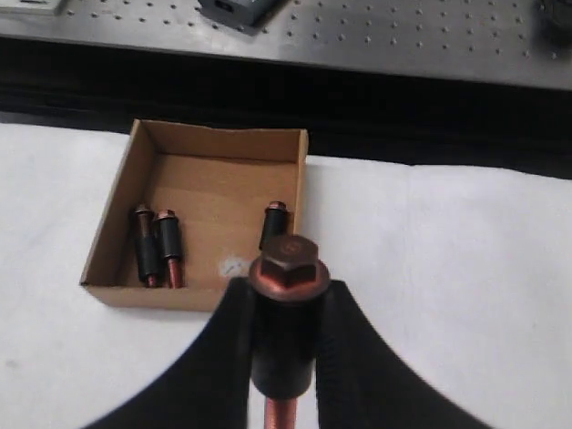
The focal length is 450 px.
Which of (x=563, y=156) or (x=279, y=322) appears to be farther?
(x=563, y=156)

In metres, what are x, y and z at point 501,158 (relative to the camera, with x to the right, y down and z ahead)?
(0.206, -0.054, 0.426)

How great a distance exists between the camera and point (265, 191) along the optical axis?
39.6 centimetres

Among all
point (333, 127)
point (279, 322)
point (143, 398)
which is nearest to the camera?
point (143, 398)

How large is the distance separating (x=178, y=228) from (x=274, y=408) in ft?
0.851

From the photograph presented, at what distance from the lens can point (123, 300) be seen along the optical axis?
0.335 meters

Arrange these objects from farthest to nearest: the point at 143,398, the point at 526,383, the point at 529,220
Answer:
the point at 529,220 > the point at 526,383 > the point at 143,398

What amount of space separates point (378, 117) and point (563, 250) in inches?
7.65

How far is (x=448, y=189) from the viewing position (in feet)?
1.305

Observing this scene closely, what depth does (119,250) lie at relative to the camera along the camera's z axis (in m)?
0.359

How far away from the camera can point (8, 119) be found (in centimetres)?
43.8

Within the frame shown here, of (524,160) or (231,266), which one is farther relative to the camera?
(524,160)

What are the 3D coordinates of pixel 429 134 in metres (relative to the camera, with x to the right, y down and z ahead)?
(0.140, -0.078, 0.433)

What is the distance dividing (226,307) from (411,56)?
367 millimetres

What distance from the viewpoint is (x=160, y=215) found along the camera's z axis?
1.192 ft

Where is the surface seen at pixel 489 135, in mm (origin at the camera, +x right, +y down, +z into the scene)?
(196, -76, 427)

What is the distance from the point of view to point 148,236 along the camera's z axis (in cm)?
35.6

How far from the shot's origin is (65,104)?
0.448 m

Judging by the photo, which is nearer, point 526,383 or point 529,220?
point 526,383

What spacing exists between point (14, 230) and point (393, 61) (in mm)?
359

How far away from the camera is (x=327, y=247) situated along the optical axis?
14.66 inches

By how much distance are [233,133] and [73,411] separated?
236mm

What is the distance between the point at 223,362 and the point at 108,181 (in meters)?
0.360
